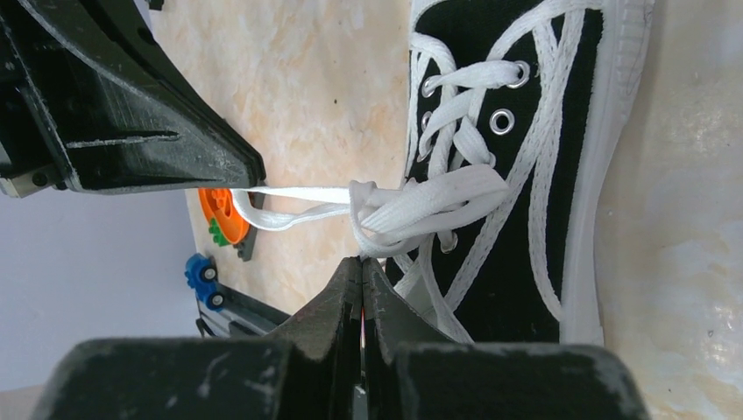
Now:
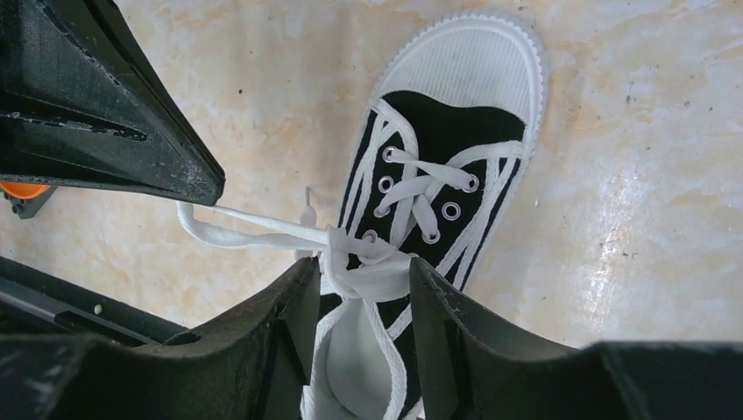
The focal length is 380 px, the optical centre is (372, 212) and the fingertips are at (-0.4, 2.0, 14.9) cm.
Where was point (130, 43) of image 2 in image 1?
[163, 66]
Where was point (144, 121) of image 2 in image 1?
[172, 121]
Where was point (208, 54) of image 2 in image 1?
[310, 81]
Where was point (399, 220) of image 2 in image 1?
[437, 156]
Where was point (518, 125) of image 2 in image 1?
out of view
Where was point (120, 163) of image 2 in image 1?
[176, 165]
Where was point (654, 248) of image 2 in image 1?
out of view
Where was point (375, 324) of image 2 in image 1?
[432, 290]
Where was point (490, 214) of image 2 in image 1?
[563, 105]
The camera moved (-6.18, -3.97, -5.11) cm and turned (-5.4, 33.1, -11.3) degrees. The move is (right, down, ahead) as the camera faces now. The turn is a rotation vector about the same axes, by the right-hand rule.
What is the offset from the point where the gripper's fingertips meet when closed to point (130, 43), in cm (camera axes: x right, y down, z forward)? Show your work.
Match in image 1: (163, 66)
Lens distortion: small
Corrected for the turn = (163, 66) rotated by (5.4, -33.1, 11.3) degrees = (-289, -232)
Shift in x = -289 - 130 = -419 px
Pixels from centre = -289 - 372 = -661 px
Depth = (focal length · move right - pixels from centre · move ahead) / shift = (380 · (-6.18) - (-661) · (-5.11)) / (-419) = (-2348.4 - 3377.71) / (-419) = -5726.11 / (-419) = 13.7 cm
Right of the camera ≈ -8.9 cm
Down from the camera ≈ -6.2 cm
From the fingertips = (right, down, depth) - fingertips = (-8.9, -6.2, 13.7) - (-0.4, 2.0, 14.9) = (-8.5, -8.2, -1.2) cm
Between the fingers? no
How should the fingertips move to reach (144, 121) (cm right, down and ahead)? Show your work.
Match in image 1: (172, 121)
Lens distortion: small
Corrected for the turn = (172, 121) rotated by (5.4, -33.1, 11.3) degrees = (-275, -115)
Shift in x = -275 - 144 = -419 px
Pixels from centre = -275 - 372 = -647 px
Depth = (focal length · move right - pixels from centre · move ahead) / shift = (380 · (-6.18) - (-647) · (-5.11)) / (-419) = (-2348.4 - 3306.17) / (-419) = -5654.57 / (-419) = 13.5 cm
Right of the camera = (x - centre x) · depth / focal length = (144 - 372) · 13.5 / 380 = -8.1 cm
Down from the camera = (y - centre y) · depth / focal length = (121 - 212) · 13.5 / 380 = -3.2 cm
From the fingertips = (right, down, depth) - fingertips = (-8.1, -3.2, 13.5) - (-0.4, 2.0, 14.9) = (-7.7, -5.2, -1.4) cm
Between the fingers? no
